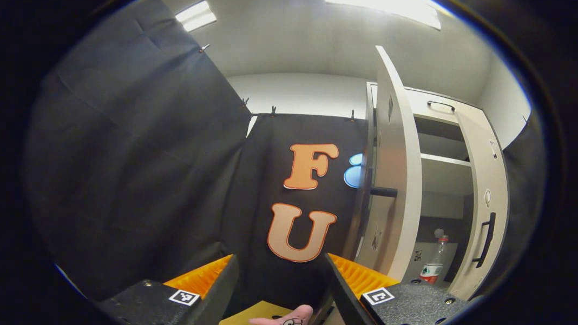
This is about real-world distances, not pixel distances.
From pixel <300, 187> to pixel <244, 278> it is 644 millimeters.
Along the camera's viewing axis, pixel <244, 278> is 690 millimeters out.
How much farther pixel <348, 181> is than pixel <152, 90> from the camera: 430 millimeters.
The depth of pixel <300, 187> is 908 millimeters.
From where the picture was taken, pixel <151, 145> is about 464 millimeters away.
